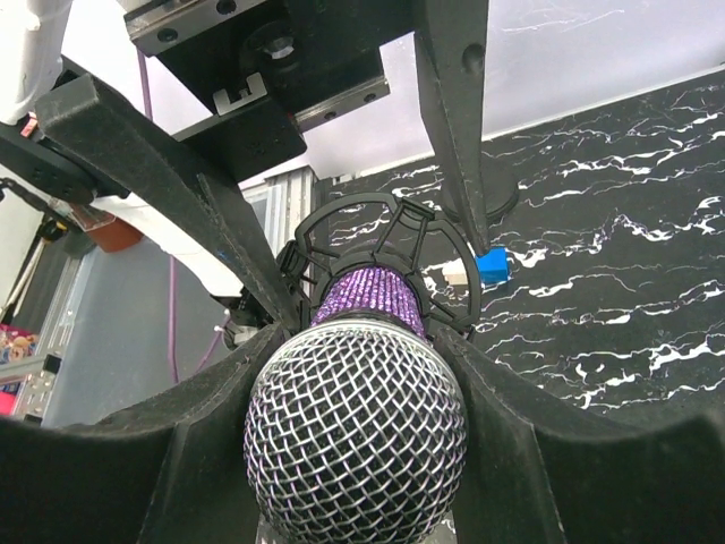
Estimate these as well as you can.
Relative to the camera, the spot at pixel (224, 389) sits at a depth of 9 centimeters.
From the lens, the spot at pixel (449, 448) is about 9 centimeters away.
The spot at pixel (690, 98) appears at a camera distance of 63 centimeters.
